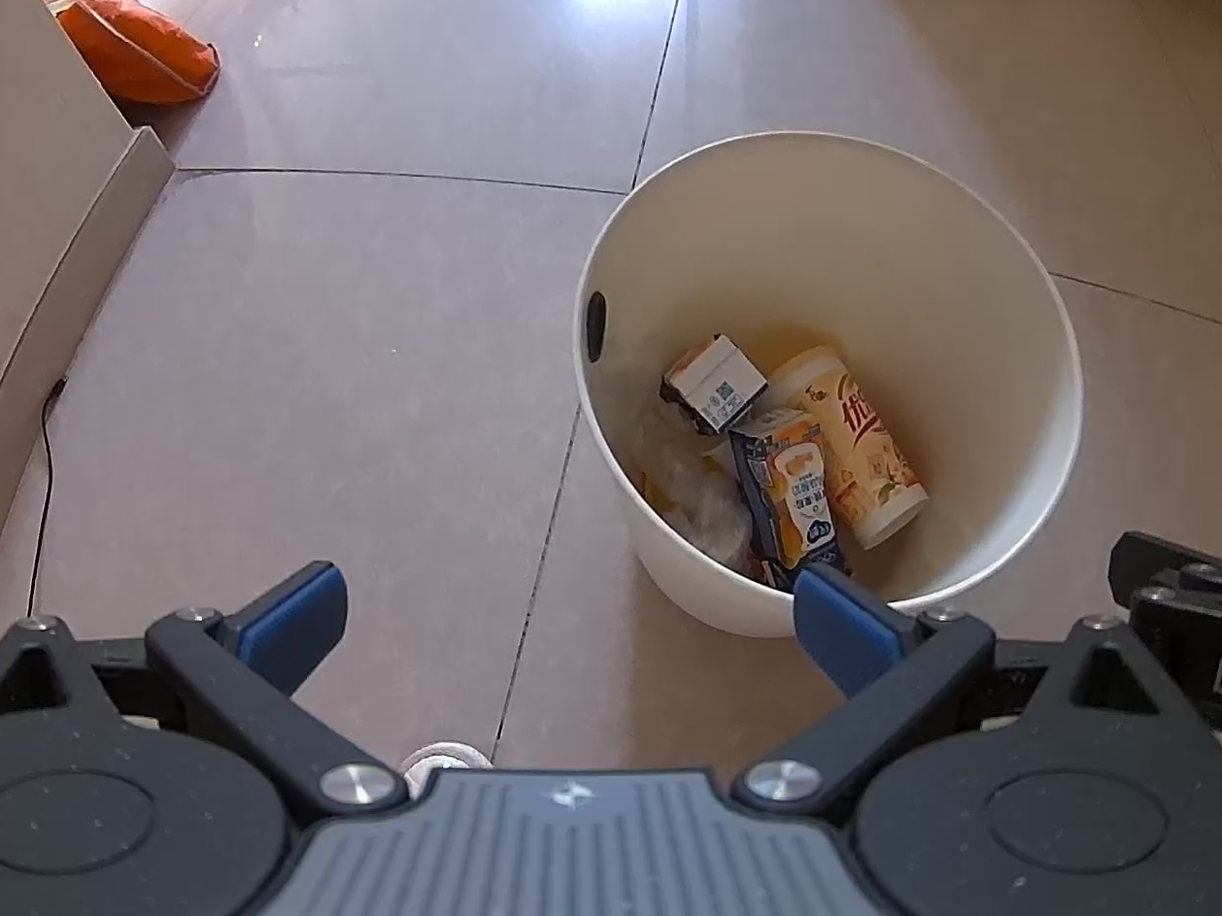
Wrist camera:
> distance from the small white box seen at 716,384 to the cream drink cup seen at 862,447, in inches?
Straight line: 4.3 inches.
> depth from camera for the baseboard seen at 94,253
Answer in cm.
About 66.8 centimetres from the camera.
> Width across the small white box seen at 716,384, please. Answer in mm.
Somewhere near 48 millimetres.
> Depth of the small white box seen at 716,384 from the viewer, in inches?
Around 15.8 inches.
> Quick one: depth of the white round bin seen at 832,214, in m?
0.375 metres.
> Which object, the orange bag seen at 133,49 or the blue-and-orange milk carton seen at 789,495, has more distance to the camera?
That would be the orange bag.
